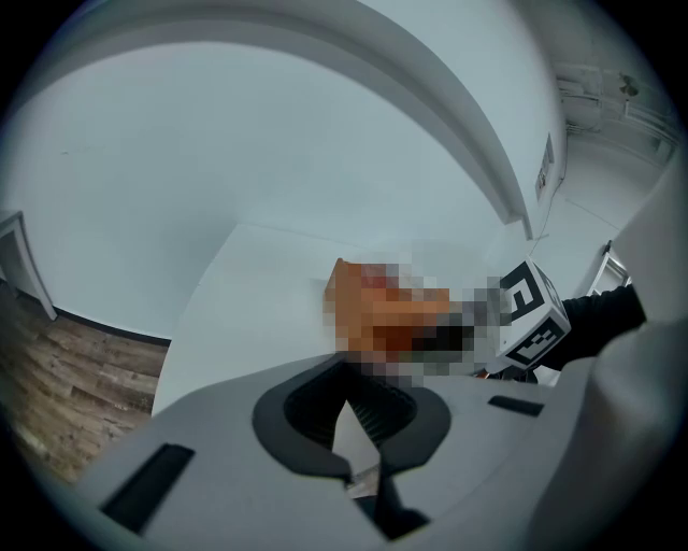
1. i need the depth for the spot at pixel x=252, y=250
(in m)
0.36
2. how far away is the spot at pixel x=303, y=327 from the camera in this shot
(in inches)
9
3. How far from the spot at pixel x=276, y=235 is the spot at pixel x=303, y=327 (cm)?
36
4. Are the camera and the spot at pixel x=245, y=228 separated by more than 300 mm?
yes
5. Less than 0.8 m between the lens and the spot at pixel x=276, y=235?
yes
